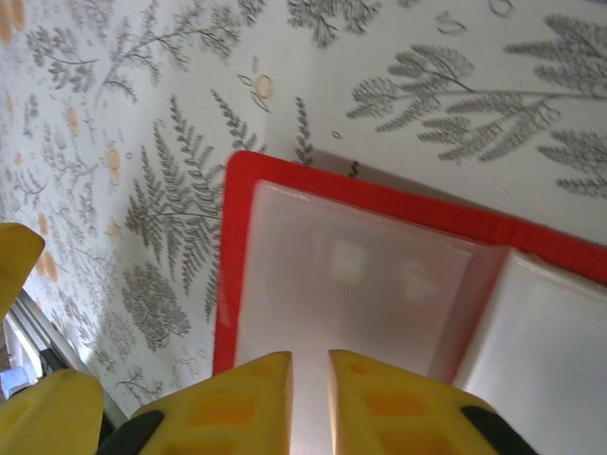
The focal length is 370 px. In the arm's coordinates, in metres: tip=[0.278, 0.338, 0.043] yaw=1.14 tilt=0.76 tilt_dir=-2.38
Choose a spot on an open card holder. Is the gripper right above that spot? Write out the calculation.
Open card holder: pixel (379, 275)
Spot straight below the gripper: (343, 347)
Error right in the image ≈ 0.010 m
Error up in the image ≈ 0.022 m
Image right, in the arm's axes = (cos(yaw), sin(yaw)) = (cos(1.14), sin(1.14)) = (0.418, 0.909)
Image up, in the arm's axes = (-sin(yaw), cos(yaw)) = (-0.909, 0.418)
Move = error right × image right + error up × image up = 0.010 × (0.418, 0.909) + 0.022 × (-0.909, 0.418) = (-0.016, 0.018) m
Goal = tip + move = (0.278, 0.338) + (-0.016, 0.018) = (0.262, 0.356) m
Distance to move = √((-0.016)² + 0.018²) = 0.024 m
Lined up (within 0.02 m)? 0.024 ≥ 0.02, so no
